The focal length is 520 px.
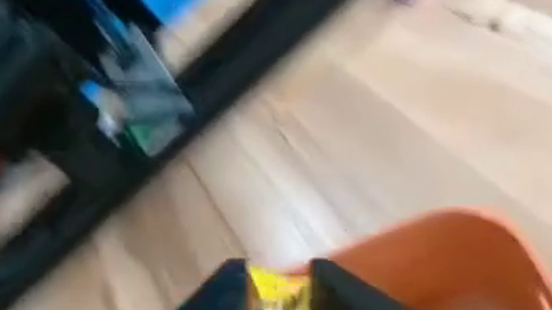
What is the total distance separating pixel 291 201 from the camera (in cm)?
31.6

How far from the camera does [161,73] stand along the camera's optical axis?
44.6 cm

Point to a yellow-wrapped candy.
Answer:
[277, 306]

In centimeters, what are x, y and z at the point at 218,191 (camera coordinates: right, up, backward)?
(-4.0, -2.6, -35.7)

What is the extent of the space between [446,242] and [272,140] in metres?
0.171

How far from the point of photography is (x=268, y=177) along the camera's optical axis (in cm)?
33.9

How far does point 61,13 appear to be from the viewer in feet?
2.584

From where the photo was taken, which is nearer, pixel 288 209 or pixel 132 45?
pixel 288 209

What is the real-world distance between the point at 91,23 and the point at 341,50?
572 millimetres

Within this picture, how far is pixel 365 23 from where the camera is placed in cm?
37.4

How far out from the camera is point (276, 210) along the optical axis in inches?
12.54

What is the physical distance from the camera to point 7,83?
1.016ft

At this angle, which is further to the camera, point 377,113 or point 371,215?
point 377,113

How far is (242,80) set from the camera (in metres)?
0.399

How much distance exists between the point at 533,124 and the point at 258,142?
6.73 inches

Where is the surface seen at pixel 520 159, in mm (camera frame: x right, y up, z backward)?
(115, -3, -254)

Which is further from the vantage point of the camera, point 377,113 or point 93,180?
point 93,180

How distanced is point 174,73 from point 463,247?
313 millimetres
